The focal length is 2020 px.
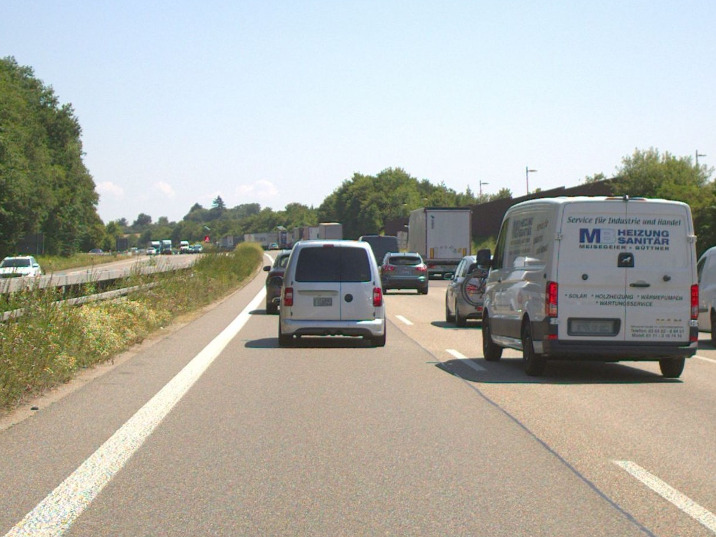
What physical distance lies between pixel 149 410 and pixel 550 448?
16.1 feet

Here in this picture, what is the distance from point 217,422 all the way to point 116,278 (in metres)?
20.6

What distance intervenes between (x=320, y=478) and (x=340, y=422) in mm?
4710

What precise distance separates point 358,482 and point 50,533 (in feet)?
10.3

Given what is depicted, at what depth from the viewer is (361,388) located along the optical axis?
76.4ft

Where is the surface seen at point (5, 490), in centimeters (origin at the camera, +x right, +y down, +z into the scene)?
(-230, 144, 1317)

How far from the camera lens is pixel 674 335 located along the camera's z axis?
2401 centimetres

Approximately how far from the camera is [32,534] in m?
11.1

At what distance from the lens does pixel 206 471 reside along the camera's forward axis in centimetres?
1434

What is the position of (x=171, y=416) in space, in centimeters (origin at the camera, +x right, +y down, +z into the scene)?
(-176, 140, 1910)

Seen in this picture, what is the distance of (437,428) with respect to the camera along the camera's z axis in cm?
1803

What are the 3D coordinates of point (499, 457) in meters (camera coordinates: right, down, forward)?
(1.09, 1.45, 15.61)

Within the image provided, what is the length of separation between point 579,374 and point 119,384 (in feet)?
21.0

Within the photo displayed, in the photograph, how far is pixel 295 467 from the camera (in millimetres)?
14747

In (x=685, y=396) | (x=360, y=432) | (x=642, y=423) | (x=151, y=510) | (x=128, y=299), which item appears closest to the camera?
(x=151, y=510)

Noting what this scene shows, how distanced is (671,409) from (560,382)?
4.14 meters

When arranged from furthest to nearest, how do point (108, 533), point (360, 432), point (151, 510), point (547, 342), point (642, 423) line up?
point (547, 342)
point (642, 423)
point (360, 432)
point (151, 510)
point (108, 533)

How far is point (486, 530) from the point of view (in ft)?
37.5

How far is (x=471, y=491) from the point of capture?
43.8 feet

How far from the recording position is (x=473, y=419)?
1908 cm

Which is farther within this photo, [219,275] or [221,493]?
[219,275]

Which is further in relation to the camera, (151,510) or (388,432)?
(388,432)

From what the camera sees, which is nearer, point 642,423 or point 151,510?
point 151,510
